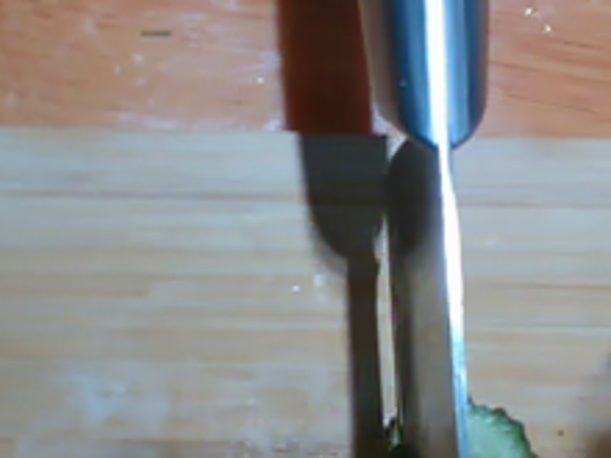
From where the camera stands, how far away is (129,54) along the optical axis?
0.314 meters

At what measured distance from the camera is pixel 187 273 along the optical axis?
29.2 centimetres

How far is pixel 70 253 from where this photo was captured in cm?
29.1

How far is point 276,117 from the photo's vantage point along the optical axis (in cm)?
31.4

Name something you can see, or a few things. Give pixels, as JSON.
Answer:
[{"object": "blade", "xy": [434, 376]}]

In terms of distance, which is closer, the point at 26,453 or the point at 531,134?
the point at 26,453

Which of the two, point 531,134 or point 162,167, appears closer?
point 162,167

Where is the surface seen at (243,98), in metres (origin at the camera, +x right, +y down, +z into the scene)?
(-0.016, -0.033, 0.314)

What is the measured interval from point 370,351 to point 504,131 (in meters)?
0.068

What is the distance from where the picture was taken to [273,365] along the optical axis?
0.954 ft

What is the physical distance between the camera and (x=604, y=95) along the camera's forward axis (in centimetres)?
32.0

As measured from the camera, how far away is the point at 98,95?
0.312 meters

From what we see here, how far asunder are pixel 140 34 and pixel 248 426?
102mm

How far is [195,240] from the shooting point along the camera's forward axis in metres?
0.293

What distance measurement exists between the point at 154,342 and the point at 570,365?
0.097m

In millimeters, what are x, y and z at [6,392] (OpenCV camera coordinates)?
(-69, 38, 286)

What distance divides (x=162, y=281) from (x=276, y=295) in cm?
2.7

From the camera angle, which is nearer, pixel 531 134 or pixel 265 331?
pixel 265 331
